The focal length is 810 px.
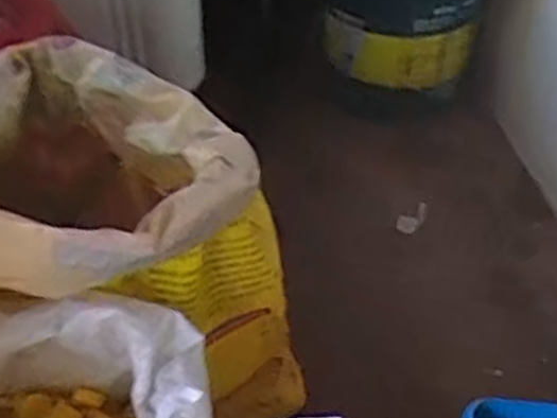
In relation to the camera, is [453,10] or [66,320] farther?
[453,10]

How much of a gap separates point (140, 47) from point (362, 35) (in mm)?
373

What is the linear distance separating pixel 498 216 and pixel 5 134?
83.4 cm

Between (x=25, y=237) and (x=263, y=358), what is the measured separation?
1.000 feet

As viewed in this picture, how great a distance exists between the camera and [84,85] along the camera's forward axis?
842mm

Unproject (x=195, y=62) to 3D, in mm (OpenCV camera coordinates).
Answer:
(-142, -251, 1391)

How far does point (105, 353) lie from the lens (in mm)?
732

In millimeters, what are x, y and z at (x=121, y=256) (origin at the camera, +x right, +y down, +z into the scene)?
(-130, 39, 663)

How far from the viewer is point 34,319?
2.373 feet

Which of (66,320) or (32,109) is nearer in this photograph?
(66,320)

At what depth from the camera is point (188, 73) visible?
1.37 metres

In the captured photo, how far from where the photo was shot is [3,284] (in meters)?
0.69

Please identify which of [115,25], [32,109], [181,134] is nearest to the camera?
[181,134]

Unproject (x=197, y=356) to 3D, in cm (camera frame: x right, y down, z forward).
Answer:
(-7.1, 13.0, 70.3)

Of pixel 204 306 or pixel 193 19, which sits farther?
pixel 193 19

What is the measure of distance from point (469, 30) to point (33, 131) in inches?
25.43

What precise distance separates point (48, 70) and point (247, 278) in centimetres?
30.5

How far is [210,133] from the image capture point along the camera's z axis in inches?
30.96

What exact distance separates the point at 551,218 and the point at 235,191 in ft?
2.51

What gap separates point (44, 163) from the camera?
0.93 m

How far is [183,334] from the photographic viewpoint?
0.70 meters

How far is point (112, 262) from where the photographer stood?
66.9cm

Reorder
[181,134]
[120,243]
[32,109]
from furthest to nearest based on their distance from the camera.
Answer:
[32,109], [181,134], [120,243]
